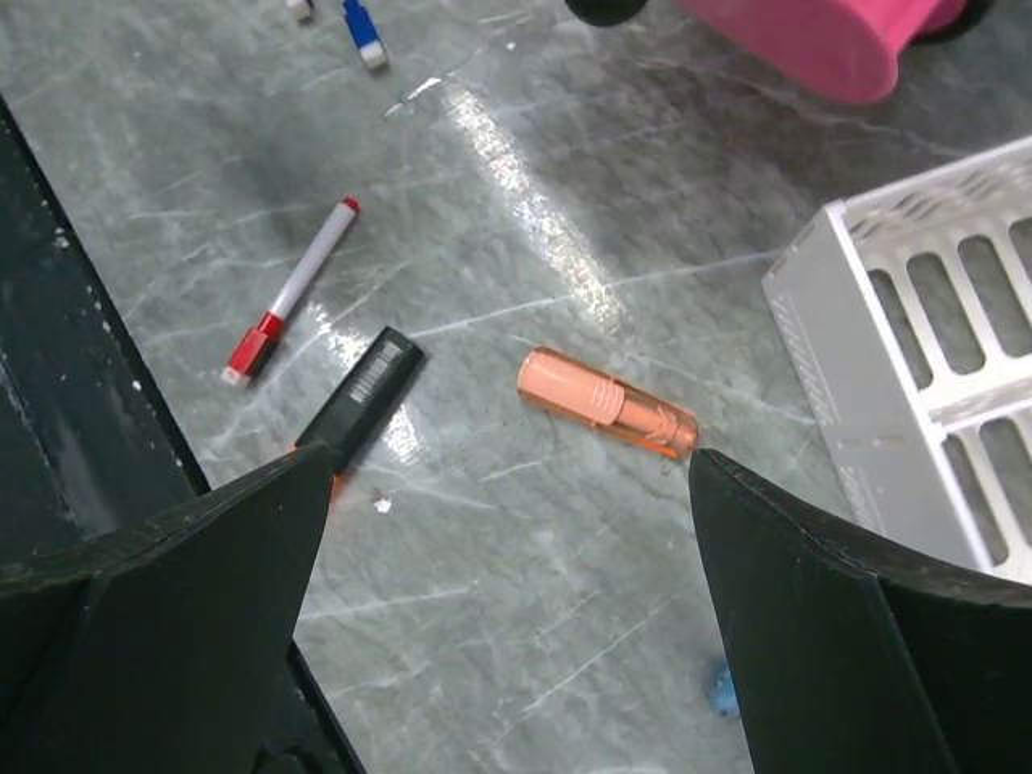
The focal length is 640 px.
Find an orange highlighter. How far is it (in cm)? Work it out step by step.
Position in the image: (557, 382)
Edge pixels: (523, 368), (698, 443)
Apparent size = sqrt((698 - 523)^2 + (443 - 368)^2) = 190 px
Physical size: about 8.6 cm
Distance from the camera = focal length * physical size / apparent size = 640 * 8.6 / 190 = 29.0 cm
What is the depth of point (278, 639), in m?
0.120
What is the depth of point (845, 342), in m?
0.231
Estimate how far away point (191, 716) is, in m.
0.090
